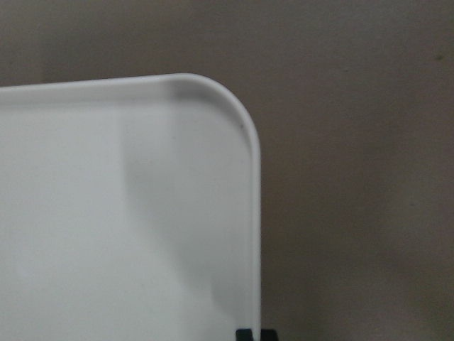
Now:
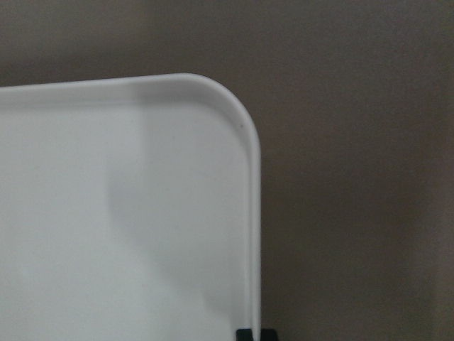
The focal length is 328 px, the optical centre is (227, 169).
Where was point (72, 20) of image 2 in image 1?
out of view
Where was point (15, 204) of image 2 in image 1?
out of view
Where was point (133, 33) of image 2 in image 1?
out of view
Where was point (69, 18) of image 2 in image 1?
out of view
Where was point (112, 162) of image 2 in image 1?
out of view
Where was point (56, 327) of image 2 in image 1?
out of view
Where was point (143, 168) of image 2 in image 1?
out of view
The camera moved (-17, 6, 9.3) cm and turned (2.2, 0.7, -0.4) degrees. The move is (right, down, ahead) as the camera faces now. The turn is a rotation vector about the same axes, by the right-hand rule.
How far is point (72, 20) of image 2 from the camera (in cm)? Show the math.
Match in image 1: out of view, so can't triangulate
Depth ≈ 22.9 cm
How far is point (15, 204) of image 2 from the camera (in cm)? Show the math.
Match in image 1: out of view, so can't triangulate
Depth ≈ 21.0 cm
